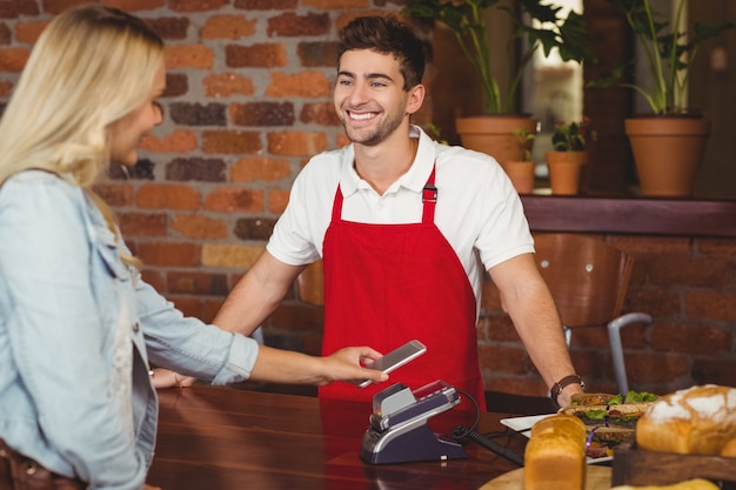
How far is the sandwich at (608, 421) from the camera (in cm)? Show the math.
Endpoints: (560, 412), (644, 412)
True span ≈ 15.1 cm
Span in the image = 644 - 560 = 84 px
Focal length ≈ 1790 px
Depth = focal length * true span / span in the image = 1790 * 15.1 / 84 = 321.8 cm
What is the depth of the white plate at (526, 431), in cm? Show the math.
Endpoints: (507, 417), (610, 461)
True span ≈ 20.9 cm
Span in the image = sqrt((610 - 507)^2 + (461 - 417)^2) = 112 px
Depth = focal length * true span / span in the image = 1790 * 20.9 / 112 = 334.0 cm
